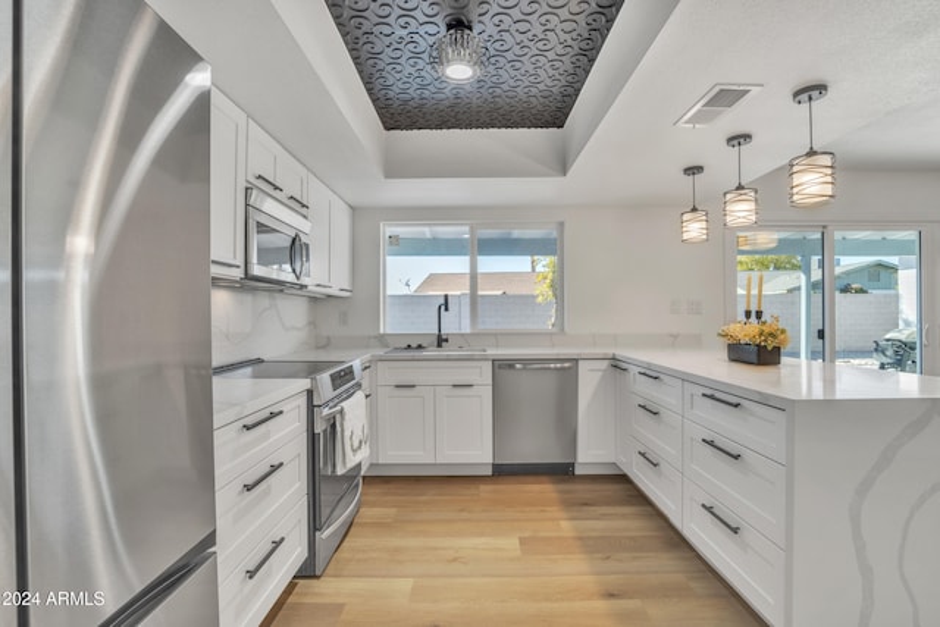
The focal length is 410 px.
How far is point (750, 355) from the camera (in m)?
2.088
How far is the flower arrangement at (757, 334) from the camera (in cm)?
208.4
